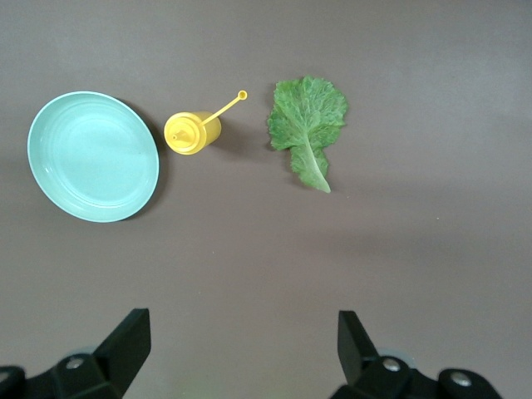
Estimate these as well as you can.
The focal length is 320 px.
Operator: Does the left side of the frame lie nearer to the mint-green plate at (93, 157) than the right side does?
A) no
B) yes
Robot: B
Operator: Is the mint-green plate at (93, 157) most distant from the right or left edge of the photo?
A) right
B) left
Robot: A
